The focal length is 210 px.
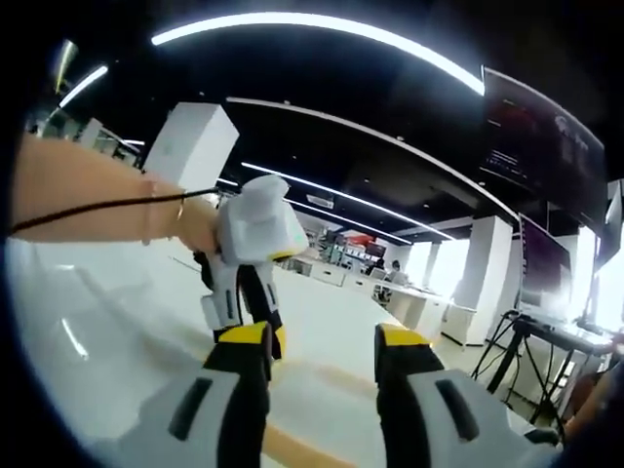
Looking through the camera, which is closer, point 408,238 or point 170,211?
point 170,211

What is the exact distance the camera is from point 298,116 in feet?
9.041

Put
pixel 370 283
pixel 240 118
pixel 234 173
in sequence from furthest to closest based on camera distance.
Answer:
pixel 234 173
pixel 240 118
pixel 370 283

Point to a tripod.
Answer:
[503, 369]

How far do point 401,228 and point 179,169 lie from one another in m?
4.973

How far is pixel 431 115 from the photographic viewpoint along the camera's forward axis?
198.0 centimetres

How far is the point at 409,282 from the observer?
15.978 ft

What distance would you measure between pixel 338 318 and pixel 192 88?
12.790 ft

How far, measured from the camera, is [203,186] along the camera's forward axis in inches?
118.44

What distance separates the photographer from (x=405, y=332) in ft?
0.306

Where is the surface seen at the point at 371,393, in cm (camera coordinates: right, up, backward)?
(6.1, -20.0, -20.1)

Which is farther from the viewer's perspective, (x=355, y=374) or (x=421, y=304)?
(x=421, y=304)

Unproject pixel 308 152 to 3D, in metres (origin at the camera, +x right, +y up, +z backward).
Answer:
(-0.296, 1.641, -3.761)

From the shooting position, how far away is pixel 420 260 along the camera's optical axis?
5.008m

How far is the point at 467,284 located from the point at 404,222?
226.8cm

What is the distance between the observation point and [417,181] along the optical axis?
3498 millimetres

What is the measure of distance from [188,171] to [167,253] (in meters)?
2.735

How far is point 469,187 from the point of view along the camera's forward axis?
2902mm
